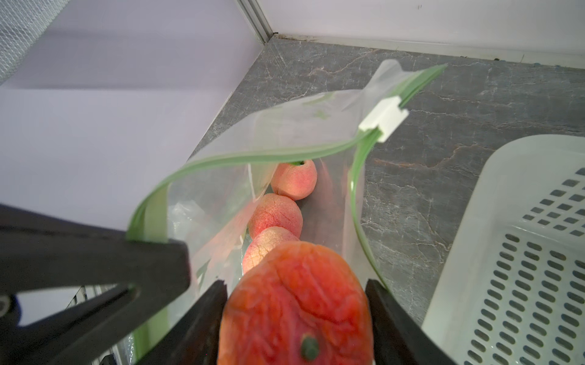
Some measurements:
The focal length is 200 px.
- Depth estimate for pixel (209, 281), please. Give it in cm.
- about 24.3 centimetres
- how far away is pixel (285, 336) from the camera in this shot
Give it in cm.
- about 7.0 centimetres
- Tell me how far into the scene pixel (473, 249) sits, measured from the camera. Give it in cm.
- about 14.5 centimetres
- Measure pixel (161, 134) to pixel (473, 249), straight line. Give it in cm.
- about 58.5 centimetres
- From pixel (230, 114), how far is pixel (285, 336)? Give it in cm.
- about 50.1 centimetres
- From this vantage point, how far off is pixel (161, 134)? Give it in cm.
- about 49.4 centimetres
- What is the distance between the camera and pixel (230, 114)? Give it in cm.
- about 50.5 centimetres
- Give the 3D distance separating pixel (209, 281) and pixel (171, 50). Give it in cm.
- about 46.5 centimetres
